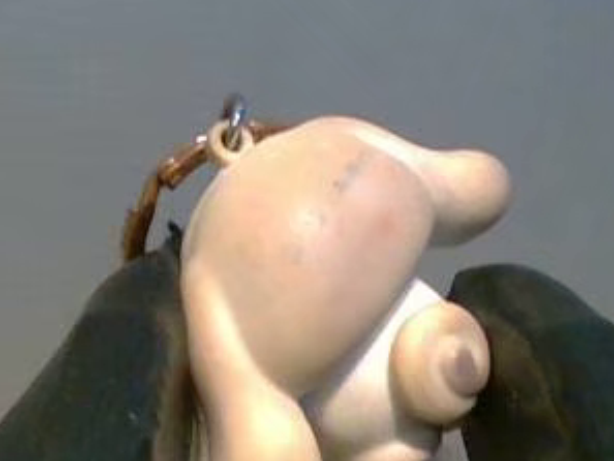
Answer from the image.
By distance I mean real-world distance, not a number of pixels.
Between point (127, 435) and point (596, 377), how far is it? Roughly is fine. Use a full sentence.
The 3D distance between point (596, 377) and point (127, 435) comes to 4 centimeters.

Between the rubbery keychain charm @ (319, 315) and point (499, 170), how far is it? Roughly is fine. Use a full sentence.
The 3D distance between point (499, 170) and the rubbery keychain charm @ (319, 315) comes to 3 centimeters.

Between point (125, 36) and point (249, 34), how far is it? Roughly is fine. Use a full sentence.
The 3D distance between point (249, 34) and point (125, 36) comes to 4 centimeters.

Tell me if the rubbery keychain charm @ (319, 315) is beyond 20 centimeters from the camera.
no

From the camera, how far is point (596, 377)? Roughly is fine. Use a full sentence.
Point (596, 377) is at a depth of 7 centimeters.

